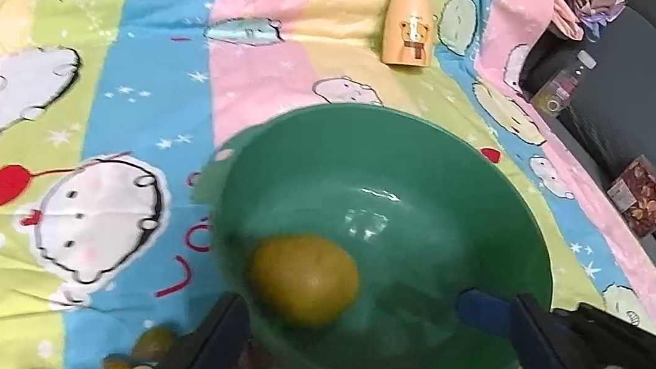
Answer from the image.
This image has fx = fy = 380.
**Question:** Would the gripper, opening to 0.03 meters, be too small for the yellow fruit at [305, 281]?
**Answer:** yes

**Question:** Horizontal direction for moving the green bowl at [505, 226] to the yellow fruit at [305, 281]? (left/right)
**Answer:** left

